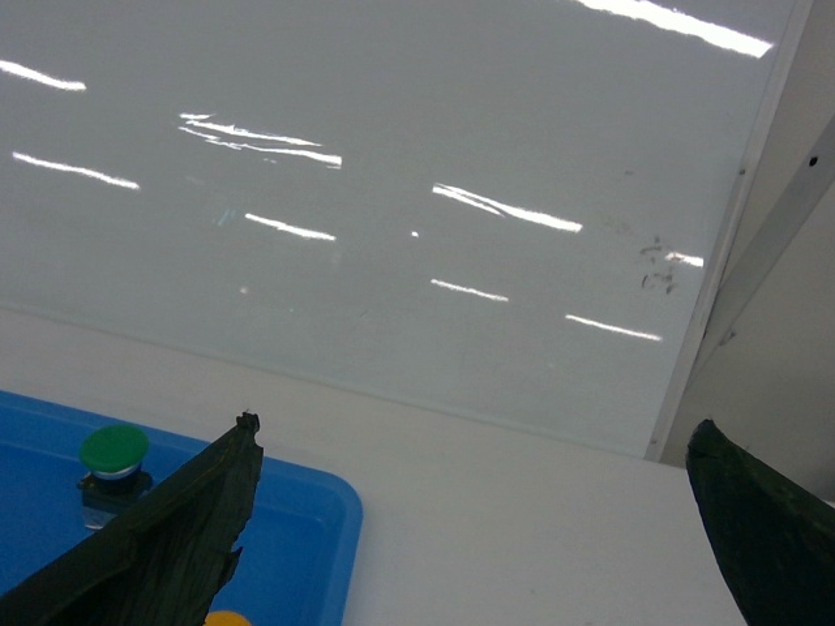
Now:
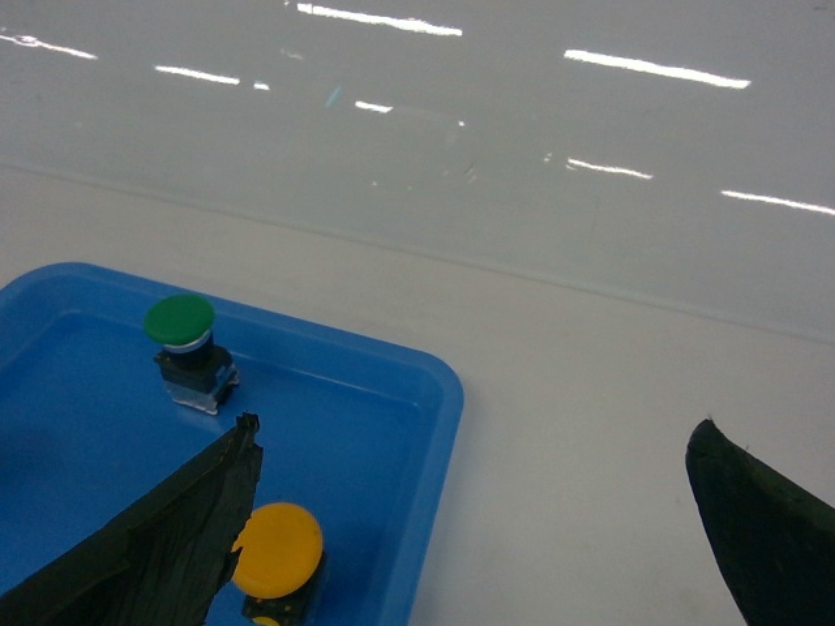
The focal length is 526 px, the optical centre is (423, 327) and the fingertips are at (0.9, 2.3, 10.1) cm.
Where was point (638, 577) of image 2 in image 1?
out of view
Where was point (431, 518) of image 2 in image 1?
[340, 622]
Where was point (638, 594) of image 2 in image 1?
out of view
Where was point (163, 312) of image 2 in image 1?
[100, 441]
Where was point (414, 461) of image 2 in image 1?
[320, 572]
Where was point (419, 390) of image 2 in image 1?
[323, 507]
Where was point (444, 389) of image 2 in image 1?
[347, 506]
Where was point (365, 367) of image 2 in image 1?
[276, 487]
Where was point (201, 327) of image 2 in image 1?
[137, 456]
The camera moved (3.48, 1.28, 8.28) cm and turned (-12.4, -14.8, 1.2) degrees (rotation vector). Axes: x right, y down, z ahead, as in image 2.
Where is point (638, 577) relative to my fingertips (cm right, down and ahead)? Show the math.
Match in image 1: out of view, so can't triangulate
Depth by eye ≈ 29.5 cm
Right of the camera ≈ 12.2 cm
Down from the camera ≈ 14.1 cm
From the fingertips = (right, down, depth) - fingertips = (12.2, 14.1, 29.5) - (0.9, 2.3, 10.1) = (11.3, 11.8, 19.4) cm
Between the fingers? no
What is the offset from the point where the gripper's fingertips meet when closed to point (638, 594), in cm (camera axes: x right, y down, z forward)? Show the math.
Match in image 1: out of view, so can't triangulate
Depth by eye ≈ 28.9 cm
Right of the camera ≈ 11.9 cm
Down from the camera ≈ 14.8 cm
From the fingertips = (right, down, depth) - fingertips = (11.9, 14.8, 28.9) - (0.9, 2.3, 10.1) = (11.0, 12.5, 18.8) cm
Between the fingers? no
